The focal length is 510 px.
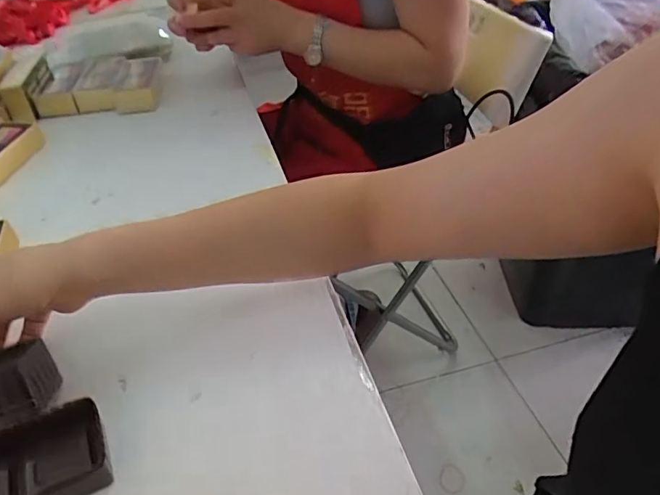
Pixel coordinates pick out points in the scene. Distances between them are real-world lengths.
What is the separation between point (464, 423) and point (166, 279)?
0.92 meters

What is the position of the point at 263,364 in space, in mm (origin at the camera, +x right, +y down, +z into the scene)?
(-52, 90, 389)

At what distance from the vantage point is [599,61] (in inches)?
38.71

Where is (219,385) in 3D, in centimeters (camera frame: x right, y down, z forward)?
(-8.3, 10.3, 37.6)

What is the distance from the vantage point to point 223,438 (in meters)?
0.34

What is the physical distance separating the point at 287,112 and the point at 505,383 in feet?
2.53

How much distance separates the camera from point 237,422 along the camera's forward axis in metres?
0.35

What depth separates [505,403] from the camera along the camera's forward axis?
3.777ft

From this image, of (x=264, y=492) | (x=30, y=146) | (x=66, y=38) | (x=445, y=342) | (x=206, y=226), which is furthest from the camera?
(x=445, y=342)

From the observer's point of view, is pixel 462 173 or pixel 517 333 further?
pixel 517 333

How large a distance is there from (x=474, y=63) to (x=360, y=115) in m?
0.22

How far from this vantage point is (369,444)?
1.100 ft

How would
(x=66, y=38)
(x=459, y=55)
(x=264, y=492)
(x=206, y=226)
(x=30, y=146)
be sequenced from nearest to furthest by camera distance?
(x=264, y=492) < (x=206, y=226) < (x=30, y=146) < (x=459, y=55) < (x=66, y=38)

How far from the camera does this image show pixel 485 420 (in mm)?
1122

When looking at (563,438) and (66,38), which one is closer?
(66,38)

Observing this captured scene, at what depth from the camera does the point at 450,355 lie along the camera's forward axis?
48.43 inches

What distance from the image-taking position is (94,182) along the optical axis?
64.3cm

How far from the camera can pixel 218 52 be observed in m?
0.70

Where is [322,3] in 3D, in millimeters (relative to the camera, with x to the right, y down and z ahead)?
(-13, -317, 676)

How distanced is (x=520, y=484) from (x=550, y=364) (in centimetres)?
31.3

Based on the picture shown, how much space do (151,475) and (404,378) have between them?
3.034 ft

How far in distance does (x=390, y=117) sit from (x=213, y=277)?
21.32 inches
